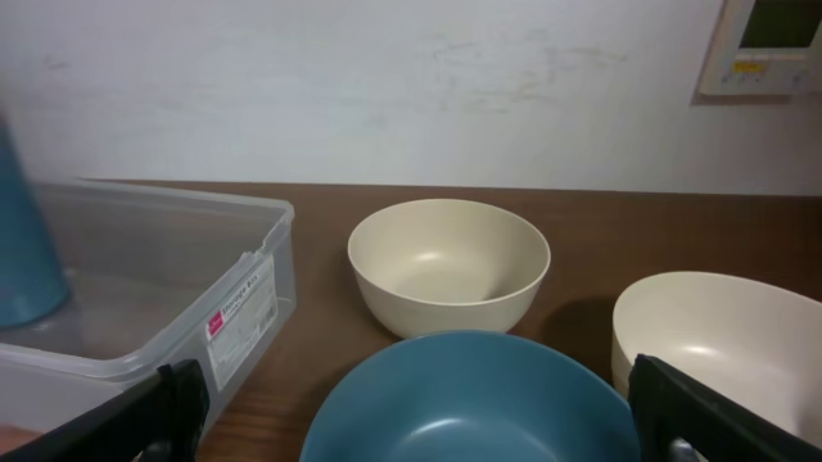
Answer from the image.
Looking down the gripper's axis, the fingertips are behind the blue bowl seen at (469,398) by 0.124 m.
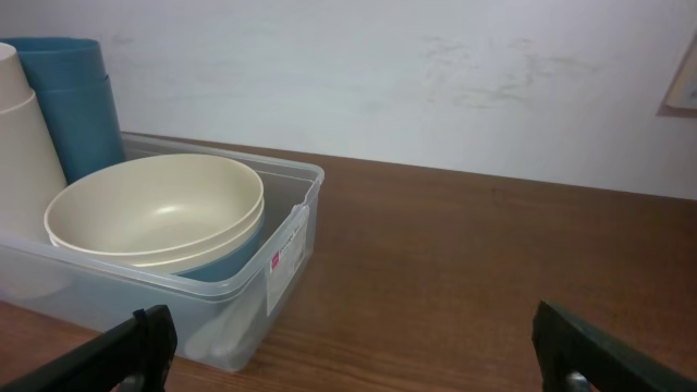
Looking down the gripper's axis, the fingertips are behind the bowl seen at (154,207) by 0.262 m.
